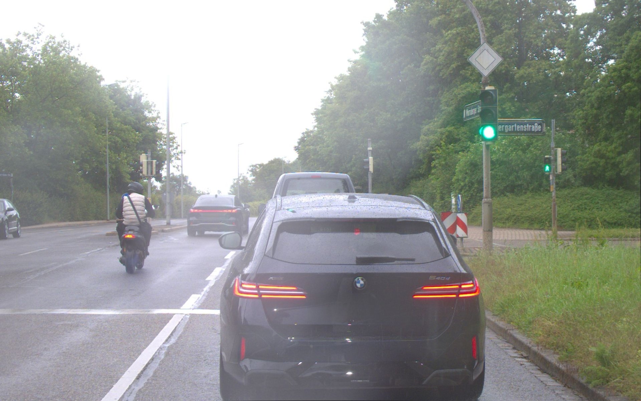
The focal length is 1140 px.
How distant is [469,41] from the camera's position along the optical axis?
5830 cm

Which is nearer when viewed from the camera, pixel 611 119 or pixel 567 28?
pixel 611 119

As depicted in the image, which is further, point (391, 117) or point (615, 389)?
point (391, 117)

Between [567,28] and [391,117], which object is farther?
[391,117]

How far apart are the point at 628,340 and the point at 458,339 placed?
2.49 m

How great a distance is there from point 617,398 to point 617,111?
40.6 m

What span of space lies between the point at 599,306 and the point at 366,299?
4564mm

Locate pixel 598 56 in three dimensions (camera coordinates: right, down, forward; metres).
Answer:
(12.38, -6.13, 50.51)

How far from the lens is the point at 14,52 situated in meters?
70.3

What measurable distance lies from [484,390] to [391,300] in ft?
2.66

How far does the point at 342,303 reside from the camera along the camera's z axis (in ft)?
23.7

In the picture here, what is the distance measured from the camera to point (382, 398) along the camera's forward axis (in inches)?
282

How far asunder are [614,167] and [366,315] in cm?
4151

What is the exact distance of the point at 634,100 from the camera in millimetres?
47537

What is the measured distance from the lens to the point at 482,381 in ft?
23.8

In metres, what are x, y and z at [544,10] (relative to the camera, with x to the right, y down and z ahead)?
(11.36, -9.27, 57.53)

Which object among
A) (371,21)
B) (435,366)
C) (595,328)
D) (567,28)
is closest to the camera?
(435,366)

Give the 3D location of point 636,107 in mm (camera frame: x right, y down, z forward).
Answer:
(13475, -3741, 48436)

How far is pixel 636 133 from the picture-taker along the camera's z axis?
4694 centimetres

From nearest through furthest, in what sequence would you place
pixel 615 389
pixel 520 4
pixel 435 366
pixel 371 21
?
1. pixel 435 366
2. pixel 615 389
3. pixel 520 4
4. pixel 371 21

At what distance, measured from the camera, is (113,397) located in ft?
28.3

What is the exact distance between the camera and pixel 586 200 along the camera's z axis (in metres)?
45.8

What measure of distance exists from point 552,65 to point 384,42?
14660 millimetres
